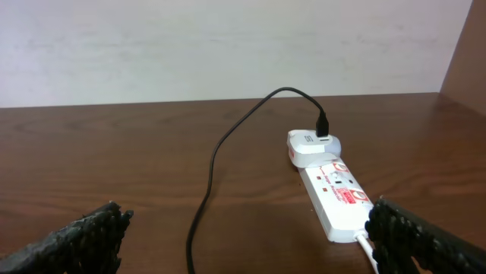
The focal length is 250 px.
Prompt: how far forward along the gripper's pointing direction is the socket at x=338, y=201 relative to the finger tips
Report lengths in centimeters. Format: JSON
Response: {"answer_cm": 15.9}

Prompt: To center the gripper on the socket at x=338, y=201, go left or right? Format: JSON
Response: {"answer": "right"}

